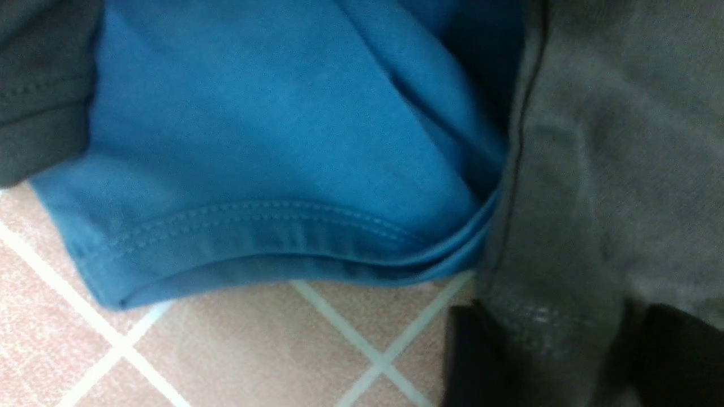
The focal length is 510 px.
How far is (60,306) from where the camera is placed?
12.6cm

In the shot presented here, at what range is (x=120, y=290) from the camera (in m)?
0.13

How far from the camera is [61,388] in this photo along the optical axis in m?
0.12

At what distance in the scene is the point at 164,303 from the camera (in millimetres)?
127

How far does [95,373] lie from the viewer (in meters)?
0.12

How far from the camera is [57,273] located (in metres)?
0.13

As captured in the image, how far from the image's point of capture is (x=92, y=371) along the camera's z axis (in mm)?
124

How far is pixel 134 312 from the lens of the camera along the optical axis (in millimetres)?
126

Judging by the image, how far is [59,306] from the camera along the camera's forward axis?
12.6cm
